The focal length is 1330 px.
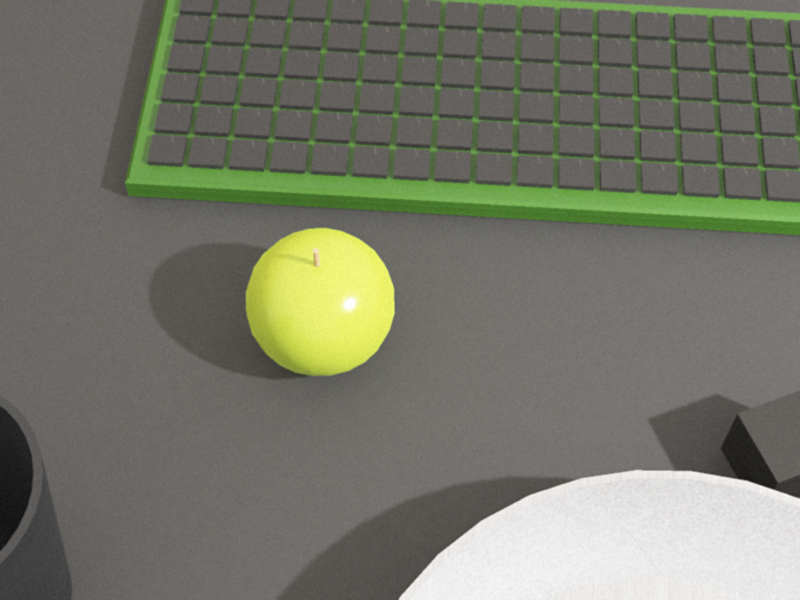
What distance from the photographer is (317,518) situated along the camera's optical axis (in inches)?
21.20

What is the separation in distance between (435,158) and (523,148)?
0.041 m

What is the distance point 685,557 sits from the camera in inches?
20.32

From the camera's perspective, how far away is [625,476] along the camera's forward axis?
50.0 cm

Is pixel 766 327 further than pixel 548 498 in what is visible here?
Yes

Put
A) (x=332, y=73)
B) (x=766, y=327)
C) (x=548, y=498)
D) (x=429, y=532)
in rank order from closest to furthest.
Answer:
(x=548, y=498) < (x=429, y=532) < (x=766, y=327) < (x=332, y=73)

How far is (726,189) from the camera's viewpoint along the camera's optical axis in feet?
1.988

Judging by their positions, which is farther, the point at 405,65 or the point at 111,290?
the point at 405,65

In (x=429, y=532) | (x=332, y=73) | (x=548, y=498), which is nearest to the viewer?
(x=548, y=498)

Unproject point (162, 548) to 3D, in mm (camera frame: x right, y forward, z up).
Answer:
(-95, 531, -99)

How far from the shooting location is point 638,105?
0.636 metres

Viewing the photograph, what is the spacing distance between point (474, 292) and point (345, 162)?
0.086m

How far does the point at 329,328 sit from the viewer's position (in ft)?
1.741

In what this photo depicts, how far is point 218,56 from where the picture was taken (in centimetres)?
64.7

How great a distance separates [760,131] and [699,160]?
0.122 ft

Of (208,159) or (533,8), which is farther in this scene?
(533,8)

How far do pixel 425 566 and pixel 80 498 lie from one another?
144 millimetres

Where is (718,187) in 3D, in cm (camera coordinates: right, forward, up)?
(14.6, 60.6, 5.1)

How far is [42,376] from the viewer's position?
57.2 centimetres

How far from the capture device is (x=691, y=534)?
511 mm

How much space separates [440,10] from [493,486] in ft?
0.834

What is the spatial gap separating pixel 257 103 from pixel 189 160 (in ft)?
0.148

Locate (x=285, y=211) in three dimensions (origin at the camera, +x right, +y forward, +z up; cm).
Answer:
(-5.3, 61.9, 4.1)
